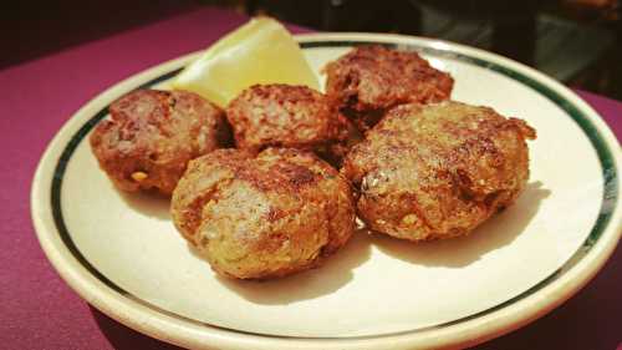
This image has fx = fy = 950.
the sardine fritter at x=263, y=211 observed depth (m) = 0.277
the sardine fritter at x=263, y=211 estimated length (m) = 0.054
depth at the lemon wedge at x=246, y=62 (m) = 0.349
